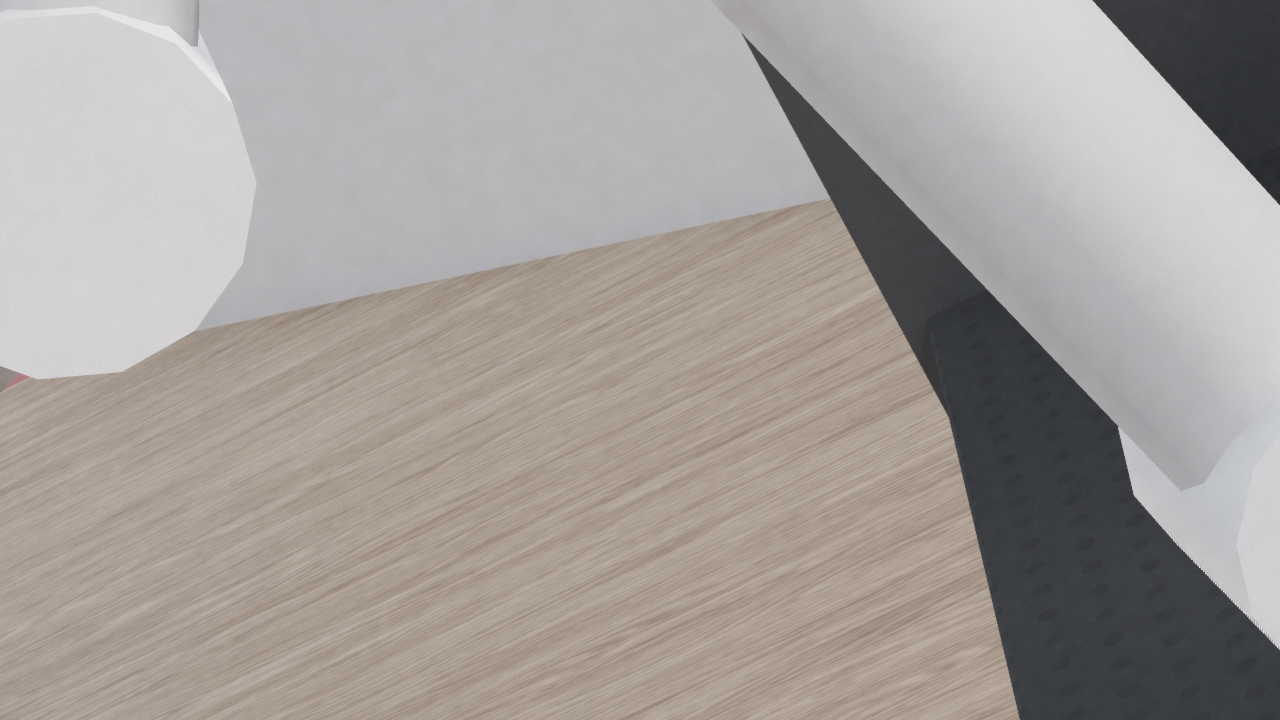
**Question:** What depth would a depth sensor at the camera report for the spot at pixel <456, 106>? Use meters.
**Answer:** 4.84

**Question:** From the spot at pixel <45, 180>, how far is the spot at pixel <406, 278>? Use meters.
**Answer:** 4.21

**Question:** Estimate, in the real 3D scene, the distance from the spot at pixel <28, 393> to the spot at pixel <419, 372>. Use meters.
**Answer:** 0.86

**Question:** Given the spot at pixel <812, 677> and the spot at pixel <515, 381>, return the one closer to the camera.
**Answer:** spot at pixel <812, 677>

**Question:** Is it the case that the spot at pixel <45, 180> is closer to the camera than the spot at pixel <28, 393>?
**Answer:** yes

